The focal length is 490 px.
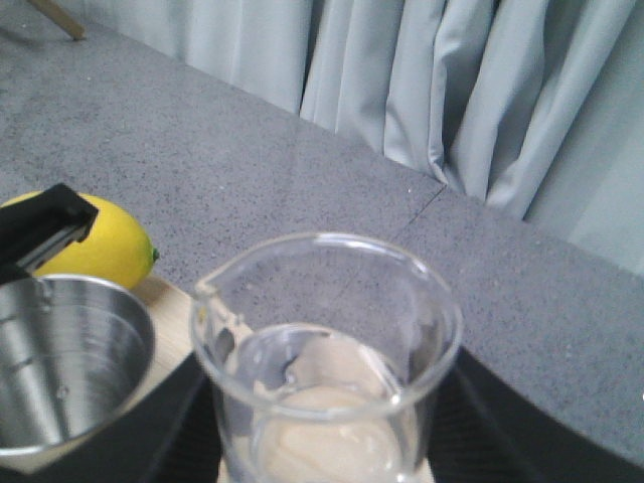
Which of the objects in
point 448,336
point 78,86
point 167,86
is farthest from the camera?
point 167,86

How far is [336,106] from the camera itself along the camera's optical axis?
0.565 meters

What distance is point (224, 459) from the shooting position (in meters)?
0.102

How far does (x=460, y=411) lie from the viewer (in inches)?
3.41

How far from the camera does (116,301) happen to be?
123mm

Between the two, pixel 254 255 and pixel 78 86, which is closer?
pixel 254 255

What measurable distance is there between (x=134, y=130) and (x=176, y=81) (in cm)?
14.7

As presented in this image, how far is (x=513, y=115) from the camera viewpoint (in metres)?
0.466

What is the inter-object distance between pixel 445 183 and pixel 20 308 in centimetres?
46.7

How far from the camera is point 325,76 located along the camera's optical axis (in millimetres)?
556

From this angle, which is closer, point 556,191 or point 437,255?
point 437,255

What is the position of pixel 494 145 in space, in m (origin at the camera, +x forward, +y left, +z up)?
(0.480, -0.164, 0.083)

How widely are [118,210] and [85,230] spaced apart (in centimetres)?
7.4

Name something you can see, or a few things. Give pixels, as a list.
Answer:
- beaker (327, 353)

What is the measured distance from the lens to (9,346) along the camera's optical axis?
0.122 metres

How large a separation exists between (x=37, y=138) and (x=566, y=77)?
1.532 feet

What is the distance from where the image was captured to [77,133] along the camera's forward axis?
465mm

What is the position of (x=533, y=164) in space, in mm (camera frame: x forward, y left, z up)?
(469, -197, 63)
